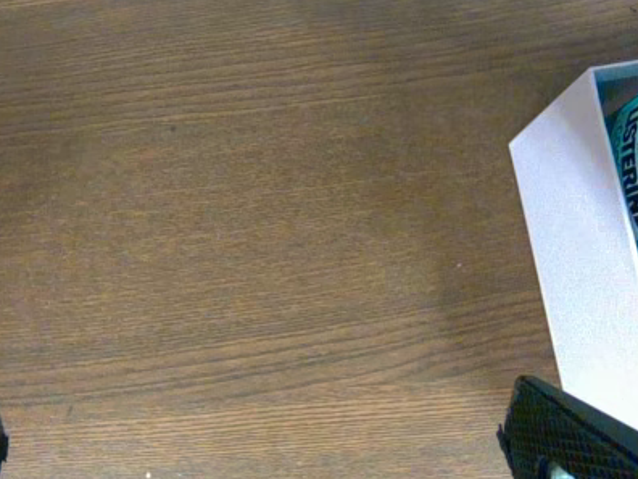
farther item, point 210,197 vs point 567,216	point 210,197
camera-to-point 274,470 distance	292 millimetres
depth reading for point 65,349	302 millimetres
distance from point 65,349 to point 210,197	127 millimetres
